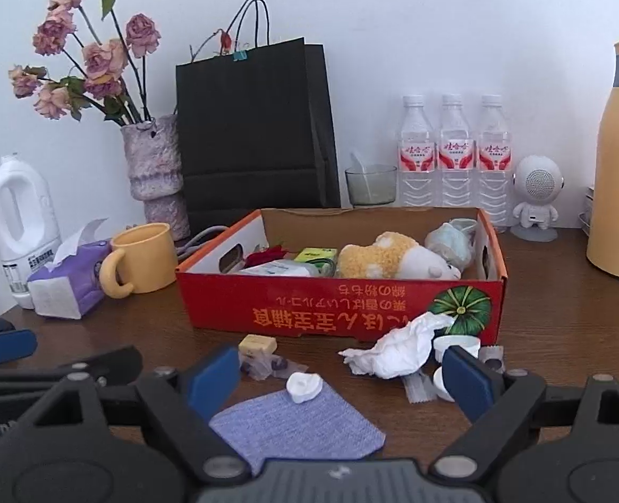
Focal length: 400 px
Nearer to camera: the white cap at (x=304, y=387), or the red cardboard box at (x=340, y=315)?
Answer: The white cap is closest.
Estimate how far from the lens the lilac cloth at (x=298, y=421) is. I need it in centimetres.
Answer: 28 cm from the camera.
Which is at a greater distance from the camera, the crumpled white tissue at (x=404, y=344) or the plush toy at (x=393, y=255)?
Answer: The plush toy is the more distant one.
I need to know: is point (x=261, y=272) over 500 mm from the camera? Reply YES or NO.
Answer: NO
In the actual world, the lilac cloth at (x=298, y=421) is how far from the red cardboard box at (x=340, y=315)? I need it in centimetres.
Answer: Straight line: 12 cm.
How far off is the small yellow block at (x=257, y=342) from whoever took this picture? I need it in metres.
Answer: 0.37 m or so.
